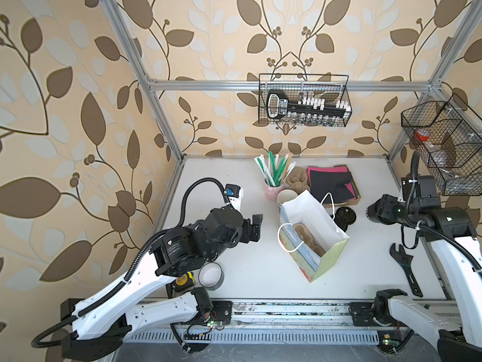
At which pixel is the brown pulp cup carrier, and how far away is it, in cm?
(305, 234), 90.5 cm
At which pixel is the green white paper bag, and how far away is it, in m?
(314, 239), 0.876 m
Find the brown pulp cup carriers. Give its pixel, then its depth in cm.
(298, 182), 104.8 cm
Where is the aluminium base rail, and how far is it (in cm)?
(225, 313), 75.0 cm
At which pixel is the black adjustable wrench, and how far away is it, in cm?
(405, 260), 85.8 cm
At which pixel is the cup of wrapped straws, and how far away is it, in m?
(274, 170), 0.990 m
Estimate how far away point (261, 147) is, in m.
1.217
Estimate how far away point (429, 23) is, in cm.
77.4
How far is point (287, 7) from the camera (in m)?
0.742
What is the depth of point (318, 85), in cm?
91.2
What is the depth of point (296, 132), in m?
1.131
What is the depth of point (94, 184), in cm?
68.8
